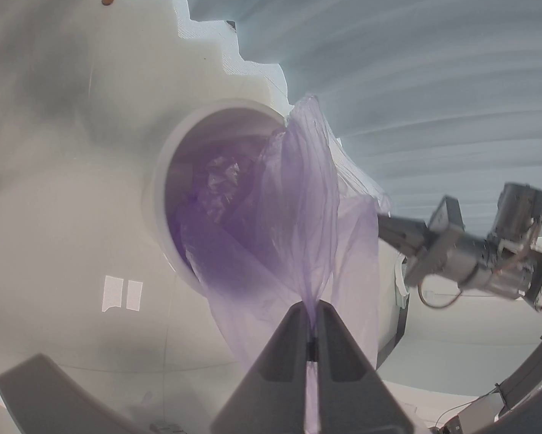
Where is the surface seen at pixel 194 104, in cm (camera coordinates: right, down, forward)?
(-17.9, -24.5, 39.2)

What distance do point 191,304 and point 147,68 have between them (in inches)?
19.36

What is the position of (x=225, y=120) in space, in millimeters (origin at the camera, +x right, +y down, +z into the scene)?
(-56, -110, 213)

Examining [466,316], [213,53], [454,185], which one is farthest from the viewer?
[466,316]

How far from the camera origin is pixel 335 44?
36.6 centimetres

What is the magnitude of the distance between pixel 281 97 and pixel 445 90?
0.51 m

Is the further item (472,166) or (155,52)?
(472,166)

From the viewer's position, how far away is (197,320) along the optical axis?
1.309 feet

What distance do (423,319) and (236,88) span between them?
92.52 inches

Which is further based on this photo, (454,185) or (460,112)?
(454,185)

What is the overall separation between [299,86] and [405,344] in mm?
2122

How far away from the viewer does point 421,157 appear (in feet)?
2.03

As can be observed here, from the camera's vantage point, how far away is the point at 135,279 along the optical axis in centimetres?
32.2

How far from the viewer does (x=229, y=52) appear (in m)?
0.44

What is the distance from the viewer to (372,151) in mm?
712

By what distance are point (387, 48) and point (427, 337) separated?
2.32 metres

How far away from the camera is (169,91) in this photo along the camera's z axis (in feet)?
1.15

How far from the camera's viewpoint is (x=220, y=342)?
0.43 meters

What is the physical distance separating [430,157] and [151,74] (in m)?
0.93

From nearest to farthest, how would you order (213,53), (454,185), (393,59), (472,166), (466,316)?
1. (393,59)
2. (213,53)
3. (472,166)
4. (454,185)
5. (466,316)

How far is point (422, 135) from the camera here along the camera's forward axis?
530 mm

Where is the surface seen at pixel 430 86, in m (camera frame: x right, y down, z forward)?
(0.427, -0.361, 0.356)

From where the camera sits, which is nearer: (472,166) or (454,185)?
(472,166)
